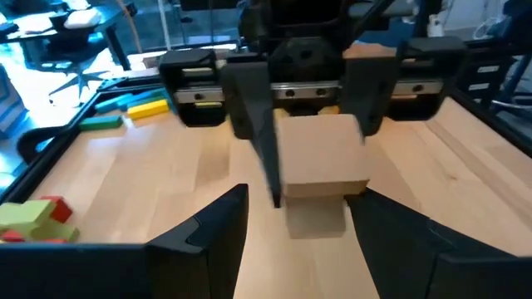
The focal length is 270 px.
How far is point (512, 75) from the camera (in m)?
1.68
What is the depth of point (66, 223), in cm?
34.0
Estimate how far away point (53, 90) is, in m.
2.72
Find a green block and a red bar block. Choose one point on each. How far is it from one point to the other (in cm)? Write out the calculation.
Green block: at (100, 123), depth: about 50.8 cm
Red bar block: at (61, 213), depth: about 33.3 cm
Offset in the image plane: about 14.4 cm
Depth offset = 50.8 - 33.3 = 17.5 cm
Straight-line distance = sqrt(offset in the image plane^2 + depth offset^2) = sqrt(14.4^2 + 17.5^2) = 22.7 cm
